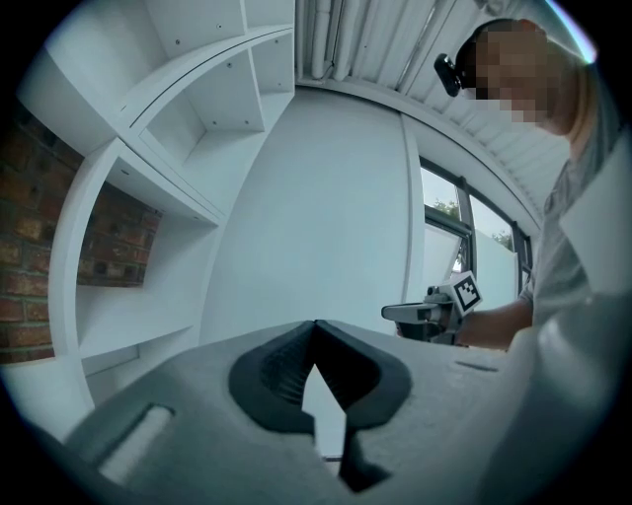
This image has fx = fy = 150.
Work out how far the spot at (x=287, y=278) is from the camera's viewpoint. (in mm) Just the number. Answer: 653
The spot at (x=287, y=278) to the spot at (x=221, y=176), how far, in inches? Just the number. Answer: 18.6
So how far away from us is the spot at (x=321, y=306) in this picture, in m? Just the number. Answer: 0.643
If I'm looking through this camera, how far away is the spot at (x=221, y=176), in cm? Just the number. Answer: 35.8
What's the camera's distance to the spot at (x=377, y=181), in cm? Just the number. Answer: 79.4
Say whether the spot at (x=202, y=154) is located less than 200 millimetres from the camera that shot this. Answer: No
